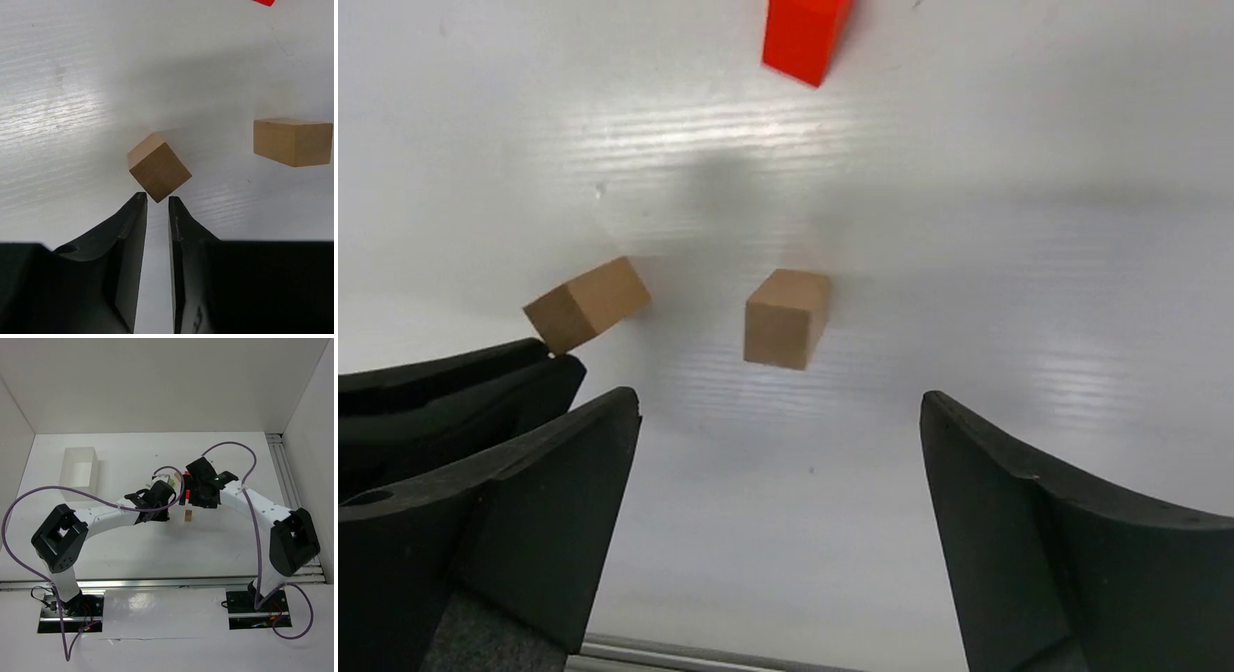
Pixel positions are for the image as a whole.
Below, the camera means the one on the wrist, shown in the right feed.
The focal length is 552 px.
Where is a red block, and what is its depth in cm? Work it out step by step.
Pixel: (807, 35)
Endpoints: (764, 37), (838, 44)
Size in the image = √((838 - 764)² + (44 - 37)²) = 74 px
Real size ≈ 2.8 cm
Depth = focal length · real size / size in the image = 552 · 2.8 / 74 = 20.9 cm
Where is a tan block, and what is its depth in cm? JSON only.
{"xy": [786, 319], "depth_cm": 19.8}
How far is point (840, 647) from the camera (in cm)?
31.5
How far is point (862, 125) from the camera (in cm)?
21.6
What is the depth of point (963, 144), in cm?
21.2
